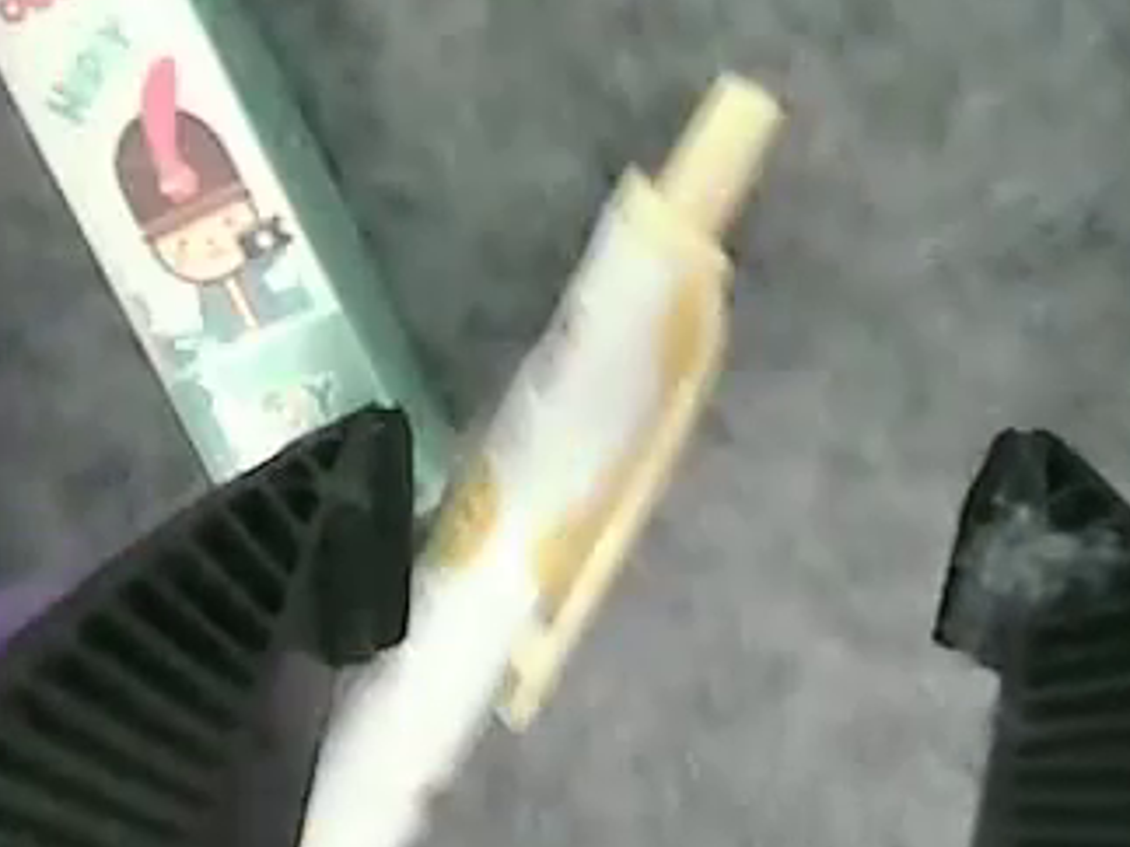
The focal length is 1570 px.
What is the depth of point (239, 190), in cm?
12.1
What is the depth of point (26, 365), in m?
0.144
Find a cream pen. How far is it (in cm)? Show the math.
Position in the image: (561, 484)
Edge pixels: (437, 525), (594, 611)
Span in the image = sqrt((594 - 437)^2 + (611 - 525)^2) = 179 px
Real span: about 1.6 cm
Depth = focal length * real span / span in the image = 1570 * 1.6 / 179 = 14.0 cm
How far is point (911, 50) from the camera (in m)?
0.126
